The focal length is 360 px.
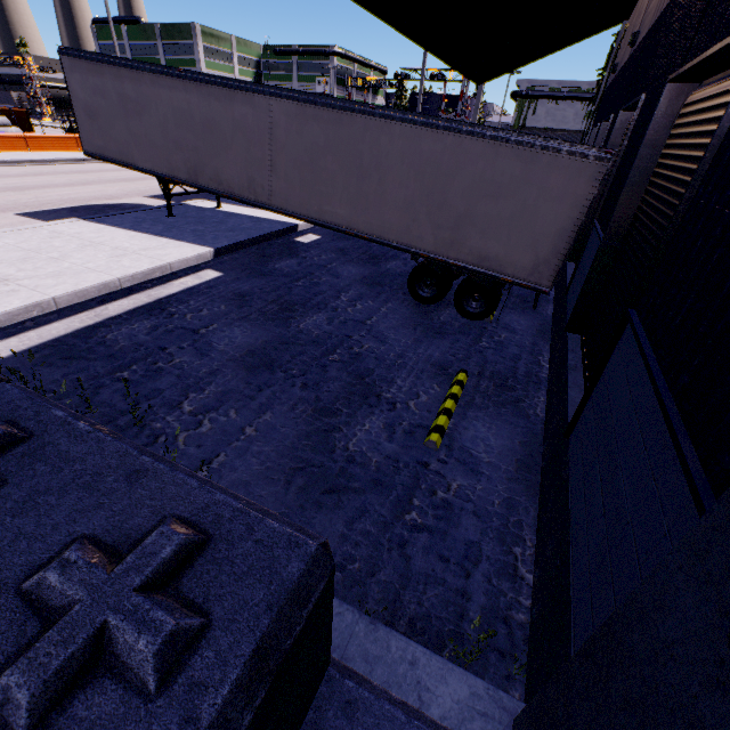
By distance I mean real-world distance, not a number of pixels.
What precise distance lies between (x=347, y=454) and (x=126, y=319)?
5.38m

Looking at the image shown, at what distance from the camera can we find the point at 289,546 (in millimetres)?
1240

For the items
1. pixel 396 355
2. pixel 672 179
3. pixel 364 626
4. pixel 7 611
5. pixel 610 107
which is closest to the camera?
pixel 7 611

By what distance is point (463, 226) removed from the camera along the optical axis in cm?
829

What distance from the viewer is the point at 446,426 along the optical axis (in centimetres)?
580

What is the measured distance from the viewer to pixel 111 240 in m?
9.65

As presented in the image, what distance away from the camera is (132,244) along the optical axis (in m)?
9.45

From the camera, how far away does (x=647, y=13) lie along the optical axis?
952 cm

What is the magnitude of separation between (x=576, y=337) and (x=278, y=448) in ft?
17.0

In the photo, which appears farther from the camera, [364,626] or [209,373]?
[209,373]

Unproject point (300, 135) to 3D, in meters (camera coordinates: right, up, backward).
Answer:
(-1.57, 5.60, -8.89)

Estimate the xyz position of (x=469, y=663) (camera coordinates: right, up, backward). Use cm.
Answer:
(95, -271, -331)

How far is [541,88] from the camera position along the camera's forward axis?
2126 inches

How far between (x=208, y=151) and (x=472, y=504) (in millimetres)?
11138

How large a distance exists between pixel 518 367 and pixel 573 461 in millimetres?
4342

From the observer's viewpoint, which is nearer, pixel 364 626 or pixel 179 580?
pixel 179 580

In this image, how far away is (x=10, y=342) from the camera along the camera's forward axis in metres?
6.17

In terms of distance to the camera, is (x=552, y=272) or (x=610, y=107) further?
(x=610, y=107)

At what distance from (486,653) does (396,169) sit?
869 cm

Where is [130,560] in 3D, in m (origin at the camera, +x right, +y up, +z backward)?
(-0.72, -0.60, -1.11)

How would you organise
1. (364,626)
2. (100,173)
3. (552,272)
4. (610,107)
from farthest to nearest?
(100,173) → (610,107) → (552,272) → (364,626)

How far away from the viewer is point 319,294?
9352 millimetres

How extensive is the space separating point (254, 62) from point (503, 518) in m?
91.5
